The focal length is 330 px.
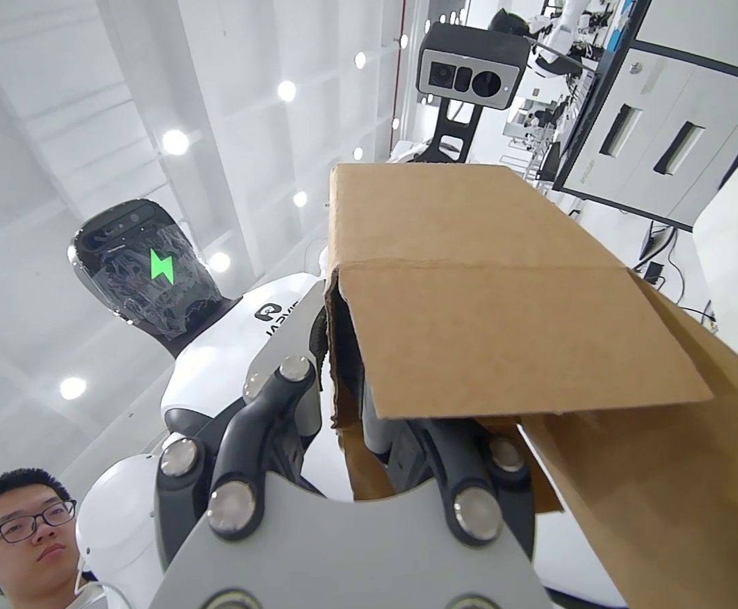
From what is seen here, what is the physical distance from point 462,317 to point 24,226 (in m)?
3.682

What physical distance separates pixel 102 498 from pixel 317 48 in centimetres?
532.9

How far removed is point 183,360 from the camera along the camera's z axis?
0.449 metres

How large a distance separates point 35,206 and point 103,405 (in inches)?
88.21

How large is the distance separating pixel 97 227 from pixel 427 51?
1.623 feet

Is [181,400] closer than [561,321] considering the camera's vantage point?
No

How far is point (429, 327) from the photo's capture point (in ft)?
0.269

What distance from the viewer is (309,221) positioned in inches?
206.99

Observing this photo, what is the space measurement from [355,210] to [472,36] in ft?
0.536

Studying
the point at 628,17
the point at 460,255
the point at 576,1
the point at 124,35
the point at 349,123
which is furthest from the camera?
the point at 349,123

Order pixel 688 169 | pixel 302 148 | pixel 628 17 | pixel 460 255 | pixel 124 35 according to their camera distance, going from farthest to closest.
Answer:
pixel 302 148 > pixel 124 35 > pixel 688 169 > pixel 628 17 > pixel 460 255

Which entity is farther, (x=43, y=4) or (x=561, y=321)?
(x=43, y=4)

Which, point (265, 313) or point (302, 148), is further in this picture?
point (302, 148)

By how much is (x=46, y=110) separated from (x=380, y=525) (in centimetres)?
365.1

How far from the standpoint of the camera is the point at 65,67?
2.213 meters

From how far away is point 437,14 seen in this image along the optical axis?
5.222m

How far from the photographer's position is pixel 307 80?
4209 millimetres

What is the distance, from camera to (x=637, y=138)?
712mm

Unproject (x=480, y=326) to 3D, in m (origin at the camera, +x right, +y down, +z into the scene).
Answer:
(0.028, 0.006, 0.083)

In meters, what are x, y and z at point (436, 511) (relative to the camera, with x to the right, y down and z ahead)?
(0.012, 0.039, 0.062)

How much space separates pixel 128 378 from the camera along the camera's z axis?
144.76 inches

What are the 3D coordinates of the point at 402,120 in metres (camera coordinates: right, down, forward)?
(0.655, -3.772, 6.482)

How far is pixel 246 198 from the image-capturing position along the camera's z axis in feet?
13.276
